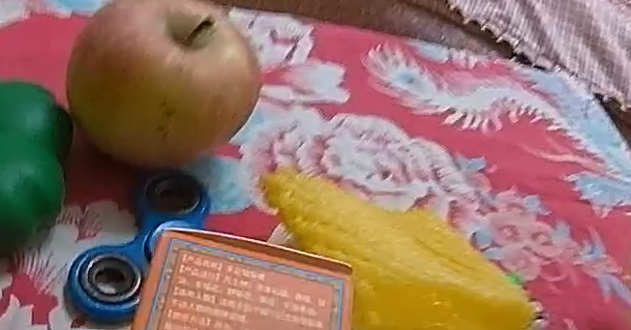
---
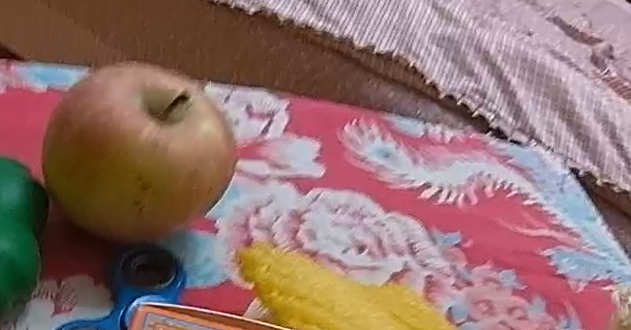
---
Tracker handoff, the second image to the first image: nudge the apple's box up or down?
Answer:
up
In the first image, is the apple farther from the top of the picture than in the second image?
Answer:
no
